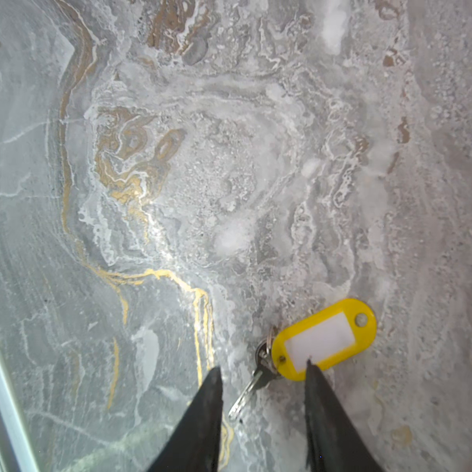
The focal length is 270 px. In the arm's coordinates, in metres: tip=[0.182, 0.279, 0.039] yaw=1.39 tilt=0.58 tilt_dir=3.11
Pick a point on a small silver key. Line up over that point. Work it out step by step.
Small silver key: pixel (264, 374)
Where the gripper would land: (266, 352)
Error right in the image ~ -0.001 m
Error up in the image ~ -0.009 m
Image right, in the arm's axes = (cos(yaw), sin(yaw)) = (cos(1.39), sin(1.39)) = (0.180, 0.984)
Image up, in the arm's axes = (-sin(yaw), cos(yaw)) = (-0.984, 0.180)
Move = error right * image right + error up * image up = -0.001 * (0.180, 0.984) + (-0.009) * (-0.984, 0.180) = (0.009, -0.003) m
Goal = tip + move = (0.182, 0.279) + (0.009, -0.003) = (0.191, 0.276) m
Length of the move = sqrt(0.009**2 + (-0.003)**2) = 0.009 m
Lined up before moving (within 0.02 m)? 0.009 < 0.02, so yes
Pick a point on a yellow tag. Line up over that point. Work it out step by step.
Yellow tag: pixel (335, 333)
Where the gripper would land: (266, 352)
Error right in the image ~ 0.032 m
Error up in the image ~ 0.009 m
Image right, in the arm's axes = (cos(yaw), sin(yaw)) = (cos(1.39), sin(1.39)) = (0.180, 0.984)
Image up, in the arm's axes = (-sin(yaw), cos(yaw)) = (-0.984, 0.180)
Move = error right * image right + error up * image up = 0.032 * (0.180, 0.984) + 0.009 * (-0.984, 0.180) = (-0.003, 0.033) m
Goal = tip + move = (0.182, 0.279) + (-0.003, 0.033) = (0.179, 0.312) m
Length of the move = sqrt((-0.003)**2 + 0.033**2) = 0.033 m
Lined up before moving (within 0.02 m)? 0.033 >= 0.02, so no
